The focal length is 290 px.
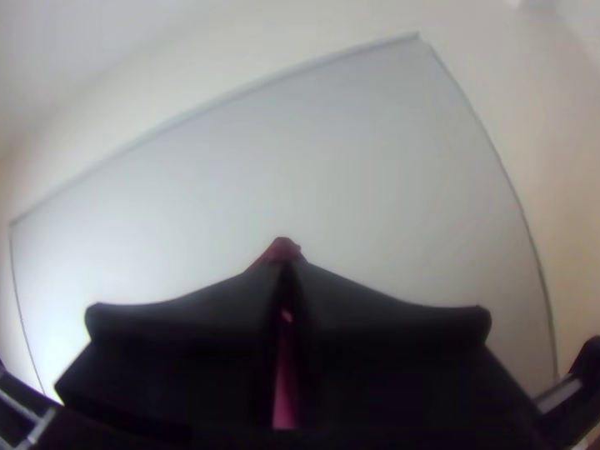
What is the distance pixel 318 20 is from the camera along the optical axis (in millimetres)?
722

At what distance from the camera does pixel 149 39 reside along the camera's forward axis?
2.401 feet

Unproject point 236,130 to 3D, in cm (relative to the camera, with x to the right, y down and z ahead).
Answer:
(-16.9, -24.8, 71.4)

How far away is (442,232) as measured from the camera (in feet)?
2.10

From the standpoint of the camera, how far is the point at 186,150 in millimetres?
720

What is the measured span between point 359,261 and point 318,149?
288 millimetres

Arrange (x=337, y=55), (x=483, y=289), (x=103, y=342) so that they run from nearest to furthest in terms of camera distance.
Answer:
(x=103, y=342) → (x=483, y=289) → (x=337, y=55)

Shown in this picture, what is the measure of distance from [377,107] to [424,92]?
156mm

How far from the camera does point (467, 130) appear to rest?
662 mm

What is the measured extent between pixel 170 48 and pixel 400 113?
76.4cm

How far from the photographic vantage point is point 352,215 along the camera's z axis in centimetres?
66.4

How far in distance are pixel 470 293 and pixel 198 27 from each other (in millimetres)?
1141

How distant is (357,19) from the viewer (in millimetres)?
714

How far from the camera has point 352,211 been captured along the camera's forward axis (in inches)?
26.19

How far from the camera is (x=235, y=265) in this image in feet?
2.21

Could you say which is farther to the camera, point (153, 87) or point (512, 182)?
point (153, 87)

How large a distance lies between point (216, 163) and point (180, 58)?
404mm

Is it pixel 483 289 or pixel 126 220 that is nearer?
pixel 483 289

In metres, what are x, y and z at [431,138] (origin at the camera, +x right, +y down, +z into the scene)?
(0.346, -0.217, 0.669)

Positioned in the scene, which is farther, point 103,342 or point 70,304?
point 70,304

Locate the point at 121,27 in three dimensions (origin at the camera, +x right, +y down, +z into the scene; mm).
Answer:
(-585, -626, 626)

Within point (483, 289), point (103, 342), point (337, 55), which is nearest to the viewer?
point (103, 342)

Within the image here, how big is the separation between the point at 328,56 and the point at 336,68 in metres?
0.05
